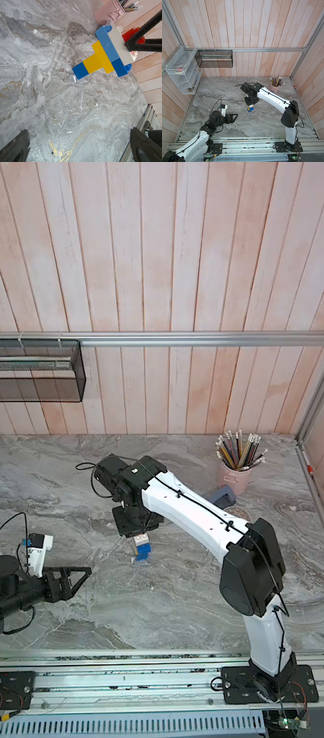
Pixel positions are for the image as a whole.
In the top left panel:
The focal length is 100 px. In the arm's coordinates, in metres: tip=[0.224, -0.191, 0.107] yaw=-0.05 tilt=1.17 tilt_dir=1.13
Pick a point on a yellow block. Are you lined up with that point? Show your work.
Yellow block: at (104, 55)
Spot straight below the gripper: (37, 135)
Error right in the picture: about 0.060 m
Error up in the picture: about 0.121 m
Picture right, in the arm's axes = (cos(yaw), sin(yaw)) = (cos(-0.05), sin(-0.05)) = (0.999, -0.050)
Picture up, in the arm's axes = (-sin(yaw), cos(yaw)) = (0.050, 0.999)
Move = error right * picture right + error up * picture up = 0.060 * (0.999, -0.050) + 0.121 * (0.050, 0.999) = (0.066, 0.118) m
Goal = tip + move = (0.224, -0.191) + (0.066, 0.118) = (0.290, -0.073) m
Length of the move = sqrt(0.066^2 + 0.118^2) = 0.135 m
Lined up (within 0.02 m)? 0.135 >= 0.02, so no
